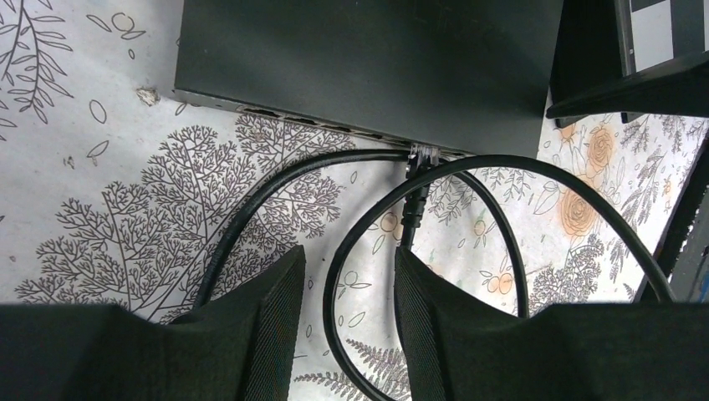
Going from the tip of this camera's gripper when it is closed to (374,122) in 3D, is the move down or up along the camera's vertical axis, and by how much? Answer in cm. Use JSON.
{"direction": "up", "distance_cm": 4.9}

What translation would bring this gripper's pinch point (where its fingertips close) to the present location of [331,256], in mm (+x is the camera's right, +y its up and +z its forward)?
(-9, -4, 10)

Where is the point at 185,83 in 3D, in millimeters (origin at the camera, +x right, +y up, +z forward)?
(-50, 35, 104)

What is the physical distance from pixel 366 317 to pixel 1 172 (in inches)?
5.67

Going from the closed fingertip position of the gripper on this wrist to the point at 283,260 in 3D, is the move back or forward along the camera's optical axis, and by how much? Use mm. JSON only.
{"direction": "back", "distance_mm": 24}

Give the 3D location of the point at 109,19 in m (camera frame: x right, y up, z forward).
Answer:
(-0.080, 0.060, 0.115)

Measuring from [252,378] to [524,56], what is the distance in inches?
6.68

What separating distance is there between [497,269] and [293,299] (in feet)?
0.45

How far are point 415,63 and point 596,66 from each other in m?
0.12

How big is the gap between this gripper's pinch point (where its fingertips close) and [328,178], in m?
0.03

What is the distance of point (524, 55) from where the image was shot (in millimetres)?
164

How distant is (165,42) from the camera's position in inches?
4.82

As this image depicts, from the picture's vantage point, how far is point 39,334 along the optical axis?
0.03 metres

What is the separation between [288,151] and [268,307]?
7.6 centimetres

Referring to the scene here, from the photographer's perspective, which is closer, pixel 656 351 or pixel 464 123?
pixel 656 351

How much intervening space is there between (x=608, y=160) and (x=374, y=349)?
0.20 meters

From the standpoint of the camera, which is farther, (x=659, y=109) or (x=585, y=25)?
(x=585, y=25)

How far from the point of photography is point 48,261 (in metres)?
0.12

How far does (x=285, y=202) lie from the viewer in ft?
0.48

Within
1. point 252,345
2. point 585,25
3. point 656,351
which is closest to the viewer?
point 656,351

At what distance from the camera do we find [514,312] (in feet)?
0.72

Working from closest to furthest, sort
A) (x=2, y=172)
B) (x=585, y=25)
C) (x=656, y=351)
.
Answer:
(x=656, y=351)
(x=2, y=172)
(x=585, y=25)

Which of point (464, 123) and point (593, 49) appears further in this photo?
point (593, 49)

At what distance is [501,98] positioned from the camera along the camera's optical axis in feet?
0.53

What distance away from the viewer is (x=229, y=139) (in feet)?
0.44

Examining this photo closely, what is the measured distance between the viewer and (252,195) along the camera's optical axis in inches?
5.40

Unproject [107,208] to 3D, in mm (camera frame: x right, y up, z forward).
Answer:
(-84, -1, 121)
